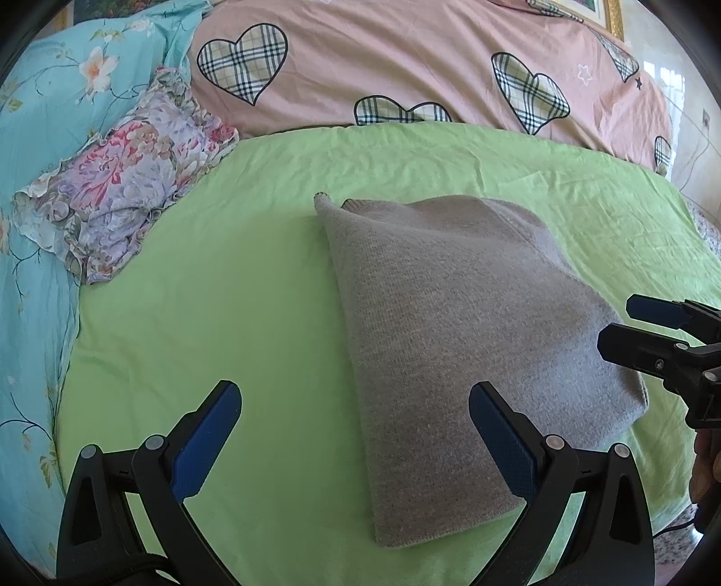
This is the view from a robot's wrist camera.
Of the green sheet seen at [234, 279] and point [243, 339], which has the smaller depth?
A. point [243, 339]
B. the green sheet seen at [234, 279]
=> A
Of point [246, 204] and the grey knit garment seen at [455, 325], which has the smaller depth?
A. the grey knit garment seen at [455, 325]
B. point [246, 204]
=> A
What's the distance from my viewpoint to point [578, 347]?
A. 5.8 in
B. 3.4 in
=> A
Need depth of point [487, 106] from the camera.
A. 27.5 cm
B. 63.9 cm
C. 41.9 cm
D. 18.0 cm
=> C
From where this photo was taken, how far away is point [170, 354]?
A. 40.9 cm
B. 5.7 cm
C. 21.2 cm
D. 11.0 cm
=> C
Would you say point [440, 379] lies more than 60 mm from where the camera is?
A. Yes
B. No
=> A
